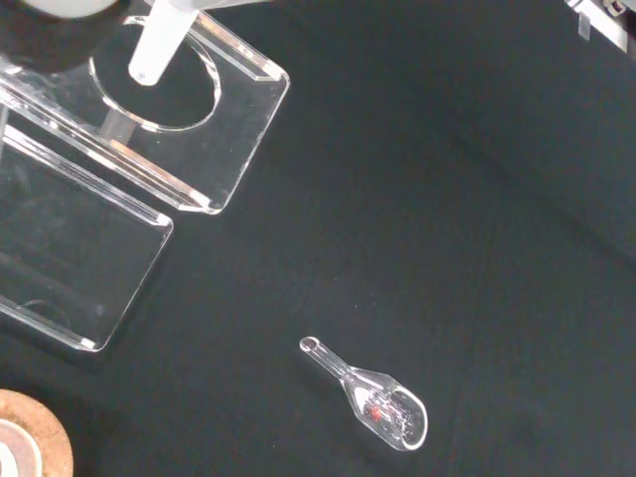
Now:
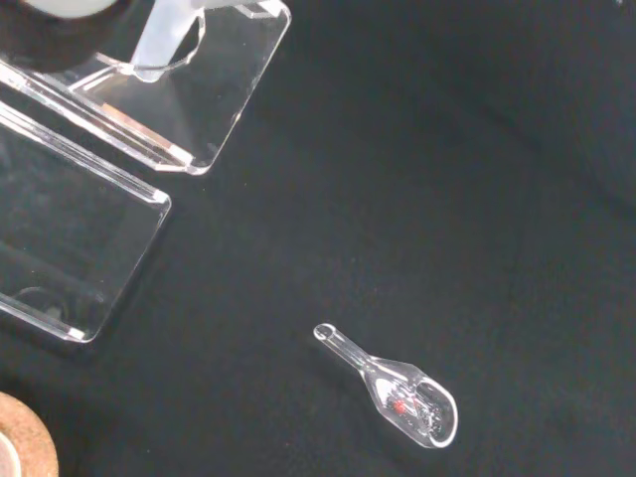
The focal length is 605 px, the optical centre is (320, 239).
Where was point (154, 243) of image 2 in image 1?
[157, 263]
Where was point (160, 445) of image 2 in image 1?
[161, 445]
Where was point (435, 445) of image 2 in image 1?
[407, 448]
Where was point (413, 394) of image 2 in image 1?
[388, 401]
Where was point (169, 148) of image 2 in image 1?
[190, 193]
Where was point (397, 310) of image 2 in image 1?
[375, 325]
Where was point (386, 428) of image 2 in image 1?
[363, 432]
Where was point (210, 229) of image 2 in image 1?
[207, 250]
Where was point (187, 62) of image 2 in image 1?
[205, 121]
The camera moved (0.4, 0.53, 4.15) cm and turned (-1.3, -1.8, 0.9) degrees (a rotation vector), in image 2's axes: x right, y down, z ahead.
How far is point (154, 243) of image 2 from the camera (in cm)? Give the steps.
Same point in image 1: (157, 263)
Lens distortion: small
Corrected for the turn = (157, 263) rotated by (1.3, 1.8, -0.9) degrees = (178, 252)
Shift in x = 178 - 154 = 24 px
Pixels from centre = 178 - 320 = -142 px
Depth = (focal length × move right - pixels from centre × move ahead) / shift = (605 × 0.4 - (-142) × 4.15) / 24 = (242 - (-589.3)) / 24 = 831.3 / 24 = 34.6 cm
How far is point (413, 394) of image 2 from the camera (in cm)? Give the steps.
Same point in image 1: (388, 401)
Lens distortion: small
Corrected for the turn = (388, 401) rotated by (1.3, 1.8, -0.9) degrees = (409, 386)
Shift in y = 386 - 394 = -8 px, too small to triangulate
Depth by eye ≈ 37.7 cm
